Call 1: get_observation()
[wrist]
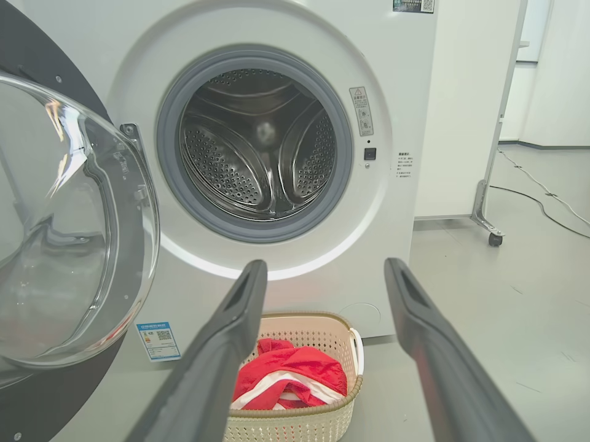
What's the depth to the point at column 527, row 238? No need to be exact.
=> 1102 mm
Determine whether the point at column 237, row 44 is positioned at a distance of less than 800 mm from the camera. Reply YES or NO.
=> YES
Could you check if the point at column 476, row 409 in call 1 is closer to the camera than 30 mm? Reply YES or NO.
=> NO
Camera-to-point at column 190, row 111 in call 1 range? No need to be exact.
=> 476 mm
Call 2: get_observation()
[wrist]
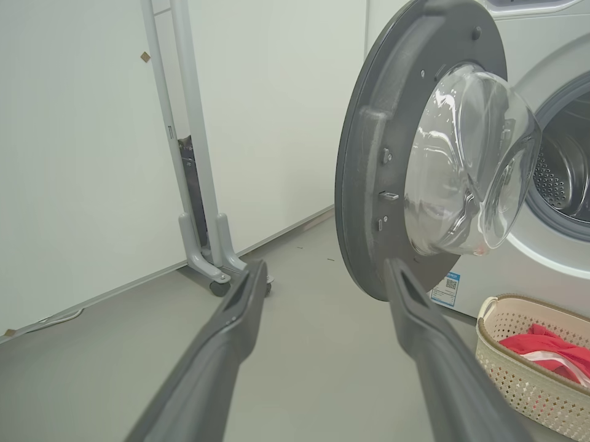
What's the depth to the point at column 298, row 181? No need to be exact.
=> 1180 mm
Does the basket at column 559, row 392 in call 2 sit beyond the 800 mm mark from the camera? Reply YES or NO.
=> NO
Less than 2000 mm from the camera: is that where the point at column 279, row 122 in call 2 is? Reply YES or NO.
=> YES
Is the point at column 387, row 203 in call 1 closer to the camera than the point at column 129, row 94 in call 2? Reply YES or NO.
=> YES
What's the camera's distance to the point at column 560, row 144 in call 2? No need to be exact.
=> 522 mm
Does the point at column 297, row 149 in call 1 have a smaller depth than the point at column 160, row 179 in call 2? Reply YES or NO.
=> YES
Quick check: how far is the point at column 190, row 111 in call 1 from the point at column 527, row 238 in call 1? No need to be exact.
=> 1257 mm
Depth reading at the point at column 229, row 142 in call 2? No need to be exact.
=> 923 mm
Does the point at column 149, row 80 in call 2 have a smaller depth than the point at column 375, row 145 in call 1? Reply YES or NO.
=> NO
